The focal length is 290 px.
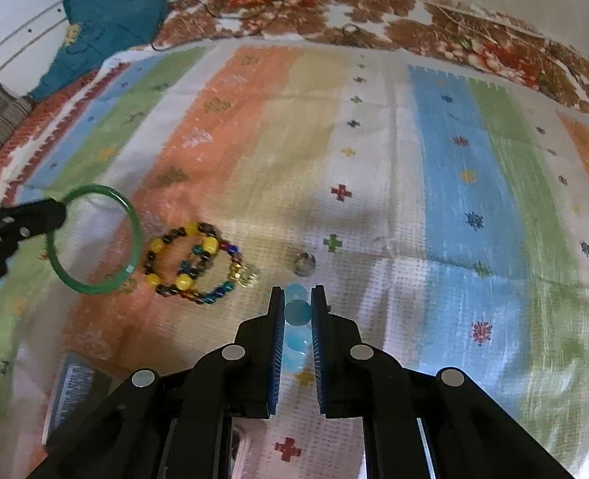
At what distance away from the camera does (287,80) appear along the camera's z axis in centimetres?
39.7

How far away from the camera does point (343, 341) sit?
0.278 feet

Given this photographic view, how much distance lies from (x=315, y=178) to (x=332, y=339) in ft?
0.74

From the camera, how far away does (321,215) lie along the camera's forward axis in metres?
0.27

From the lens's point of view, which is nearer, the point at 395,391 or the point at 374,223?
the point at 395,391

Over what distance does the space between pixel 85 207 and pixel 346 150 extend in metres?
0.32

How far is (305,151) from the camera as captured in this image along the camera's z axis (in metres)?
0.31

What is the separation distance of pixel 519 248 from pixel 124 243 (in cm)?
41.1

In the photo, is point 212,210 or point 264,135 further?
point 264,135

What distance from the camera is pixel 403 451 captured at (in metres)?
0.04

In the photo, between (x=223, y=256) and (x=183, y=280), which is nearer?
(x=183, y=280)

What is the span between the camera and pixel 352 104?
0.36 metres

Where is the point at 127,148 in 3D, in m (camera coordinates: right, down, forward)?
(-0.232, -0.123, 0.343)

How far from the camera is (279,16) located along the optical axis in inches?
21.34

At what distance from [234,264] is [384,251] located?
0.13 m

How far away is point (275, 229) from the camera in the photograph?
0.26 m

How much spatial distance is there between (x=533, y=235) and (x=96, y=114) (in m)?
0.69

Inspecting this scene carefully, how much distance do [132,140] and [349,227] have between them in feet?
1.05

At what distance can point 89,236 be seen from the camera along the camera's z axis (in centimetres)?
27.4

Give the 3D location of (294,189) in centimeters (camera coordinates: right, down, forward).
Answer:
(0.0, -4.9, 28.5)

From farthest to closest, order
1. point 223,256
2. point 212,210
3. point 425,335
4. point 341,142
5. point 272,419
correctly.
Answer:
point 341,142, point 212,210, point 223,256, point 425,335, point 272,419

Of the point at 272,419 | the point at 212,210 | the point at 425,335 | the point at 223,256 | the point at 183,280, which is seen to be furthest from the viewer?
the point at 212,210

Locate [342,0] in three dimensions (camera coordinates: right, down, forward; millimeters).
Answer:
(118, -600, 548)
